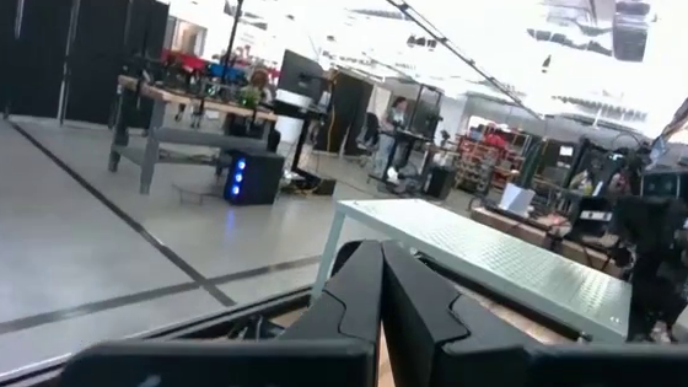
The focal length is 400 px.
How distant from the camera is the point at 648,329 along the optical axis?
61.0cm

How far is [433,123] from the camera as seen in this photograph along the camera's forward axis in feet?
17.387

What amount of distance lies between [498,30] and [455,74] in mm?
718

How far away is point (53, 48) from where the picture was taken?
14.016ft

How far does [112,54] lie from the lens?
4662mm

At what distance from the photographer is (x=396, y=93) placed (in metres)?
5.336

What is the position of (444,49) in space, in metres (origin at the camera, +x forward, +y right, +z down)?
(5.120, 1.297, -1.861)

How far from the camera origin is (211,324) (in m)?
0.414

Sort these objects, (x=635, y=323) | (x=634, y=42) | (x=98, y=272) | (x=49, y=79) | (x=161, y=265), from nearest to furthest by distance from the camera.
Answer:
1. (x=635, y=323)
2. (x=98, y=272)
3. (x=161, y=265)
4. (x=634, y=42)
5. (x=49, y=79)

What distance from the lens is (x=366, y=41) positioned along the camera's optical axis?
519.2 centimetres

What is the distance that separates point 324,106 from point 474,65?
1999mm

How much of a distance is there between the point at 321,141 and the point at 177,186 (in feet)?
6.653

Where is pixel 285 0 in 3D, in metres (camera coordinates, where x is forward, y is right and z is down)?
(4.993, -0.732, -2.426)

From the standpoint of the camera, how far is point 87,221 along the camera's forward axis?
2614 millimetres

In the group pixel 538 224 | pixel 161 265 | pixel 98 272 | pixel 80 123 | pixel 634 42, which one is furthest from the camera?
pixel 80 123

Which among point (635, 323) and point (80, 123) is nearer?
point (635, 323)

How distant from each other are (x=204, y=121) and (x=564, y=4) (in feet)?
12.880

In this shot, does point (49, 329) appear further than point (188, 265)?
No

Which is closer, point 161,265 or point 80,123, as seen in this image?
point 161,265

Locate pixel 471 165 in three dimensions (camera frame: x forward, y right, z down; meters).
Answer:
(5.262, 1.690, -0.375)

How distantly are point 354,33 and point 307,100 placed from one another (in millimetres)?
1164

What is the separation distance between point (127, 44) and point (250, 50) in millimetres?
1393

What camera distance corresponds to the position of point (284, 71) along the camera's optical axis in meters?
4.497
